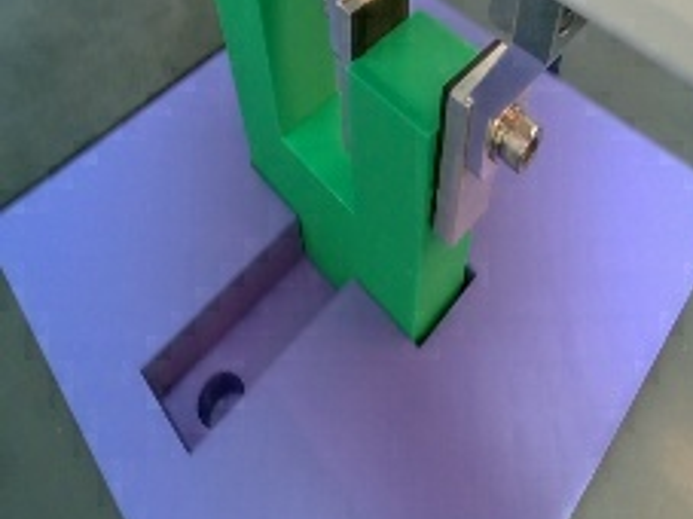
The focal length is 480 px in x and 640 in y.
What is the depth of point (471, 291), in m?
0.183
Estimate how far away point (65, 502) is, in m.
0.203
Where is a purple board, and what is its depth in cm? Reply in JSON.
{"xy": [370, 489], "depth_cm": 15.1}
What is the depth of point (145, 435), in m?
0.161
